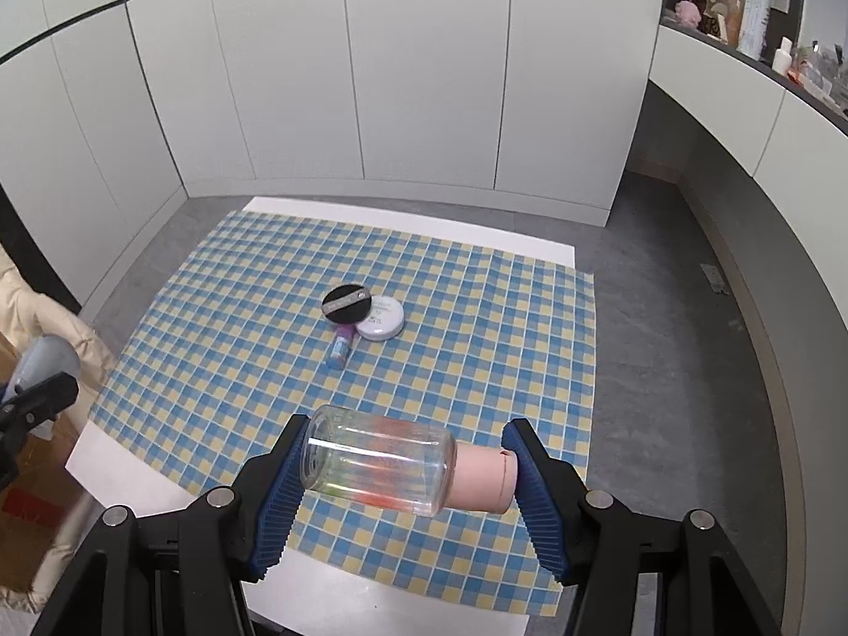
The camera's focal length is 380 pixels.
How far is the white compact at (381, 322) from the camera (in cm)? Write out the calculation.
True size: about 5.5 cm
Edges: (371, 340), (395, 299)
Size in pixels = sqrt((395 - 371)^2 + (340 - 299)^2) = 48 px
Distance = focal length * true size / size in pixels = 380 * 5.5 / 48 = 43.5 cm
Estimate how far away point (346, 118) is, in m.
1.124
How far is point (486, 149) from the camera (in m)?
1.125
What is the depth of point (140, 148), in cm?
112.9
